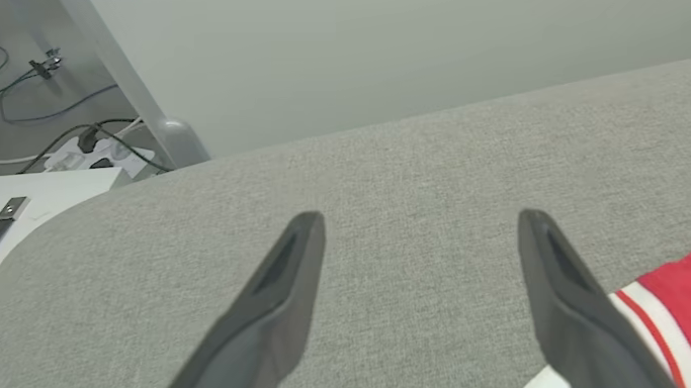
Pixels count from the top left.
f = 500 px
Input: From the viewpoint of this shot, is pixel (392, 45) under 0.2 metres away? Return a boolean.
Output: False
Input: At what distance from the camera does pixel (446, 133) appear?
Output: Seen from the camera, pixel (446, 133) lies at a depth of 33 centimetres.
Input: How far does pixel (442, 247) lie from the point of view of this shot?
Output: Relative to the camera, pixel (442, 247) sits at a depth of 26 centimetres.
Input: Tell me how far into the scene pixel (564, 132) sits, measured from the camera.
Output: The depth of pixel (564, 132) is 30 centimetres.
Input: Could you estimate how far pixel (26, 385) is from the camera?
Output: Pixel (26, 385) lies at roughly 28 centimetres from the camera.
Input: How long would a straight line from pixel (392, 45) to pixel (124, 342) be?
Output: distance from pixel (392, 45) to pixel (124, 342) is roughly 40 centimetres
